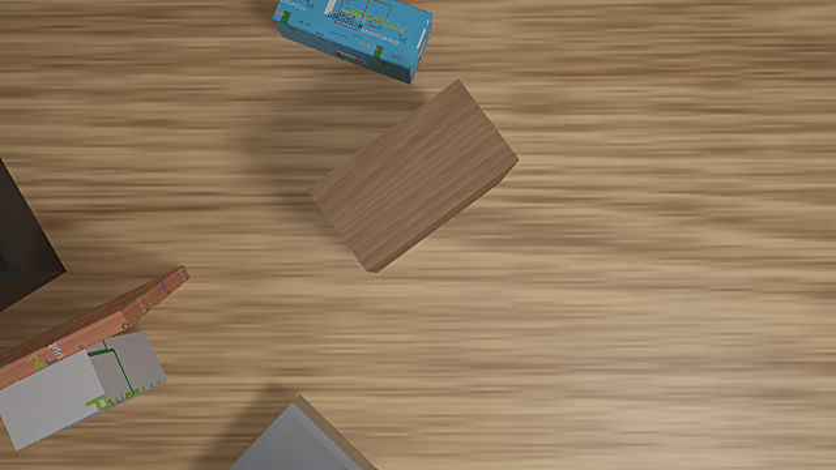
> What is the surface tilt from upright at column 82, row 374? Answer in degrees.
90
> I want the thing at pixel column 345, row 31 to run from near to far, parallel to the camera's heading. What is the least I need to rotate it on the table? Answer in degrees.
66
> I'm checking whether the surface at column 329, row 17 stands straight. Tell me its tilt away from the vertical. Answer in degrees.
90
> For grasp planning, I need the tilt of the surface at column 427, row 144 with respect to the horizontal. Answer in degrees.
0
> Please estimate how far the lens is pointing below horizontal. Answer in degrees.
86
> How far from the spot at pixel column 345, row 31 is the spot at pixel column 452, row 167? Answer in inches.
4.7
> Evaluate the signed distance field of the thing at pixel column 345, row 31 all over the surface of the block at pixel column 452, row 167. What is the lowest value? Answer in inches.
1.3
